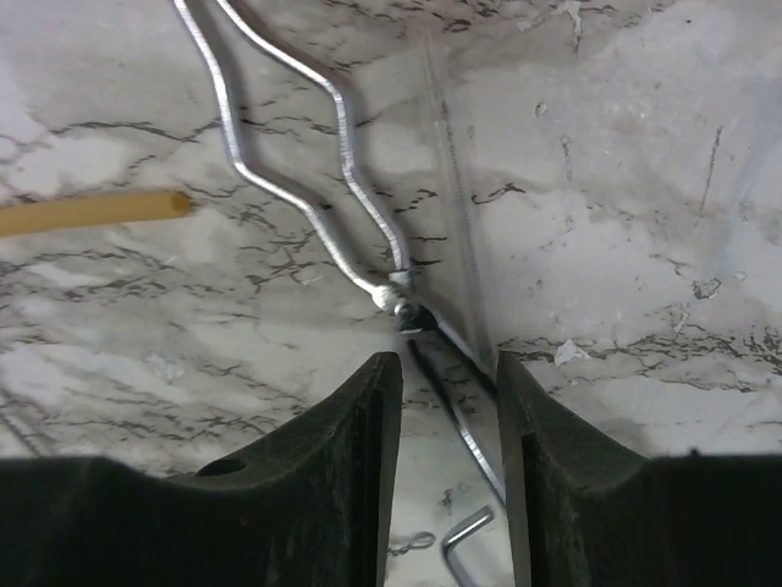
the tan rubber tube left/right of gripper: left
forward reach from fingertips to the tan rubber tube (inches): 1.1
